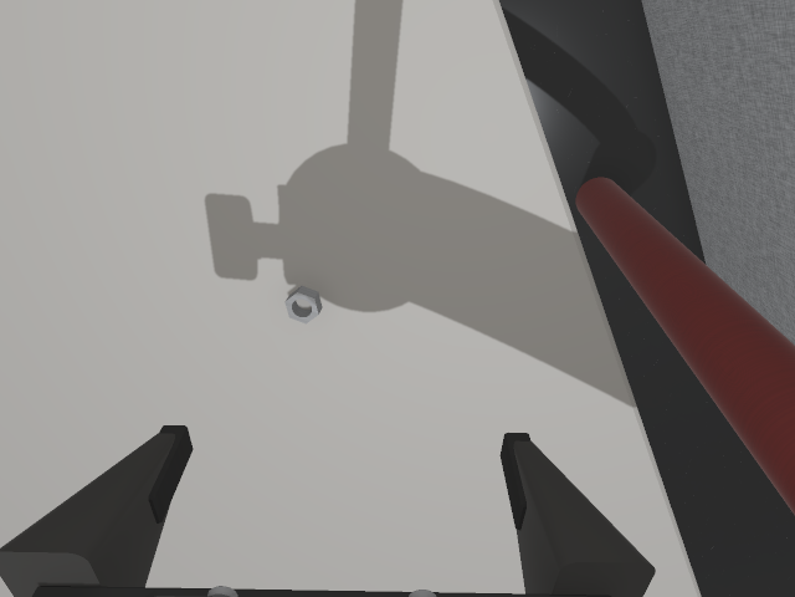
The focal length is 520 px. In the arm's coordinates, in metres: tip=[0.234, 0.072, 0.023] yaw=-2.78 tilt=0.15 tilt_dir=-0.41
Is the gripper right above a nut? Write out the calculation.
Nut: at (297, 310)
Where the gripper would land: (387, 293)
Gap right in the picture ≈ -0.038 m
Gap up in the picture ≈ -0.009 m
Picture right, in the arm's axes = (cos(yaw), sin(yaw)) = (cos(-2.78), sin(-2.78)) = (-0.935, -0.354)
Picture up, in the arm's axes = (-sin(yaw), cos(yaw)) = (0.354, -0.935)
Move = gap right · picture right + gap up · picture up = -0.038 · (-0.935, -0.354) + (-0.009) · (0.354, -0.935) = (0.032, 0.022) m
Target = tip + move = (0.234, 0.072) + (0.032, 0.022) = (0.266, 0.094) m
Length of the move = √(0.032² + 0.022²) = 0.039 m
Lined up (within 0.02 m)? 0.039 ≥ 0.02, so no
